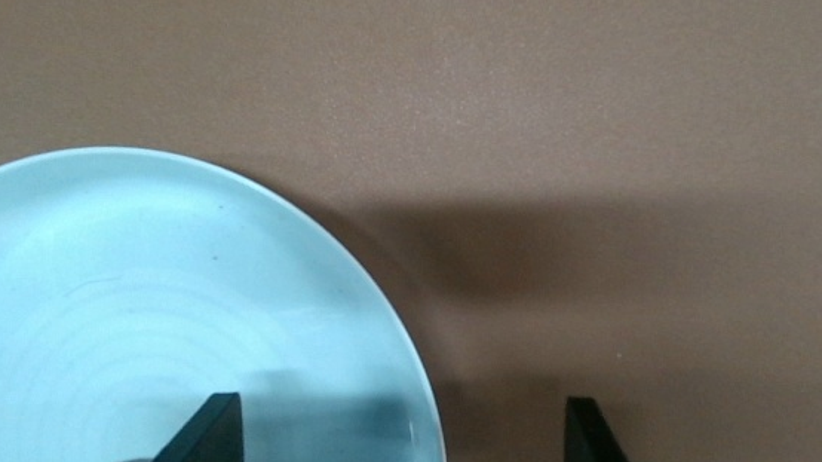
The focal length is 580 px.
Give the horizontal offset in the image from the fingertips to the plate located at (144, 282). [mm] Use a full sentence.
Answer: To line the gripper up with the plate, it needs to move 79 millimeters to the left.
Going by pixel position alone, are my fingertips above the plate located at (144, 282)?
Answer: No.
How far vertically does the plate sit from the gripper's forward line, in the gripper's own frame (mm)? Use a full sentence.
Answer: In the gripper's frame, the plate sits relative to its pointing line, up or down, at 35 millimeters up.
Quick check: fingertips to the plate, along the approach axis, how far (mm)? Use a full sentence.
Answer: Projected onto the approach axis, the distance from the fingertips to the plate comes to 11 millimeters.
